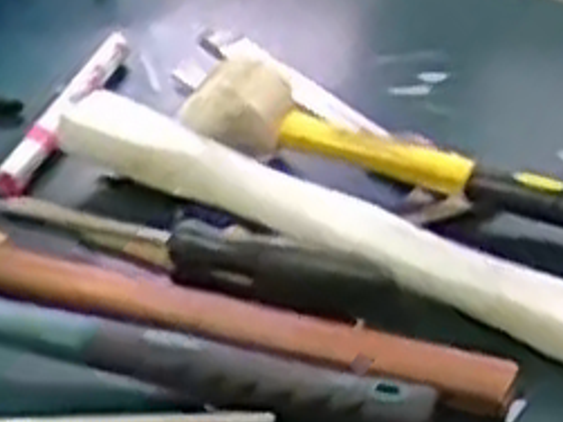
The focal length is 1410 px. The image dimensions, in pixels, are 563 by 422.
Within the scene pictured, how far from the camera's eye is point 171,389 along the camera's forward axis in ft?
1.868

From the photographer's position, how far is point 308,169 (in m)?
0.713

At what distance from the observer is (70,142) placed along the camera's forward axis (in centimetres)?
70.5

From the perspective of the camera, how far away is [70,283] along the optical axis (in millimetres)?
624

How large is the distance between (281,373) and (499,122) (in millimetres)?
359

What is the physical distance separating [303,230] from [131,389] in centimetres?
12.3

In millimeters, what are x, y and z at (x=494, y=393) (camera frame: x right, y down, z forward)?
(86, 74, 565)

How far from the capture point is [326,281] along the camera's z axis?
62.7cm

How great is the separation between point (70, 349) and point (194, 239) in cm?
8.3

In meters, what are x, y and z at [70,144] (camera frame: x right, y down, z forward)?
(-0.102, -0.033, 0.706)

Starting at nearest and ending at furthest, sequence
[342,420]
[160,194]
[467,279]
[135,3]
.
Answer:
1. [342,420]
2. [467,279]
3. [160,194]
4. [135,3]

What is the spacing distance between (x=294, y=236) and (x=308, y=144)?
0.067 metres

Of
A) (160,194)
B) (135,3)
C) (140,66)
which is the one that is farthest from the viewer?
(135,3)

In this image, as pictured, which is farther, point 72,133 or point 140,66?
point 140,66

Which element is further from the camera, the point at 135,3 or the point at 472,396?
the point at 135,3

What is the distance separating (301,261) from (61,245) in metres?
0.113

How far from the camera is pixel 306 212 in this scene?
0.650 meters

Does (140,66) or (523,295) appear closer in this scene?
(523,295)

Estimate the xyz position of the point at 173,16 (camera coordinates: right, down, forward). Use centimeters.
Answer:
(-6.6, -12.1, 88.7)

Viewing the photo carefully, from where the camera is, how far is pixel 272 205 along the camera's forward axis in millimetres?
658

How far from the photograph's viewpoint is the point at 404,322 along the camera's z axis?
0.622 m

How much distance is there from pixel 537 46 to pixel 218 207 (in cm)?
27.0

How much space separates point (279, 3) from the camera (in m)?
0.922
